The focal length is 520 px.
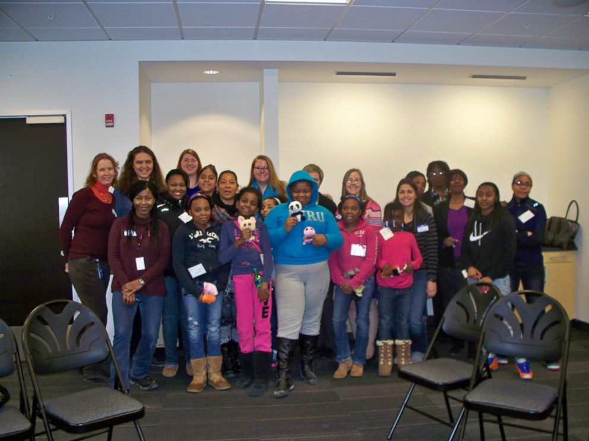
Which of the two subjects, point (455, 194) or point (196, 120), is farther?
point (196, 120)

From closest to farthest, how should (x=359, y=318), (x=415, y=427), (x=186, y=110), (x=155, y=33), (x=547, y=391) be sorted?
(x=547, y=391)
(x=415, y=427)
(x=359, y=318)
(x=155, y=33)
(x=186, y=110)

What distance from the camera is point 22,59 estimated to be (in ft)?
16.6

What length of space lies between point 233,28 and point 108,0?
3.76 feet

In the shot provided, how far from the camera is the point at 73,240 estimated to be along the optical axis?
399cm

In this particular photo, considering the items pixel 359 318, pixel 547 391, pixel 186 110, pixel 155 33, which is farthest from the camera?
pixel 186 110

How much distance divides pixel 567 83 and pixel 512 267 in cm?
294

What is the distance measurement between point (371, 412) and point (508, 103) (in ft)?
15.5

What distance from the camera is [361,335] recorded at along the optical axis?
4.07m

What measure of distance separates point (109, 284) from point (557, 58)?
528cm

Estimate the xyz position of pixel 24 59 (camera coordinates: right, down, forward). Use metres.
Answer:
(-2.63, -1.57, 5.05)

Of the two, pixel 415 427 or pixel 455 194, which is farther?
pixel 455 194

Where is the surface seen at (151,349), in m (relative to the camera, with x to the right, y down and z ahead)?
(-1.02, 0.92, 3.68)

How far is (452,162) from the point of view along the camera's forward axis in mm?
6445

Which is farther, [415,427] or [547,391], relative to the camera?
[415,427]

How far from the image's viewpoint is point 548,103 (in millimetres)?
6539

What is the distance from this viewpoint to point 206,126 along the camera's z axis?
618 centimetres

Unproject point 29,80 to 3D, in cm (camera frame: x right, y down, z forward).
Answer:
(-259, -137, 505)

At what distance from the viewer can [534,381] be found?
390 cm

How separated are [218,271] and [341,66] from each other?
9.17ft

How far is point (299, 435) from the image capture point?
119 inches

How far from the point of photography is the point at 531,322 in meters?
2.75

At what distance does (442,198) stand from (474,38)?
1668 millimetres
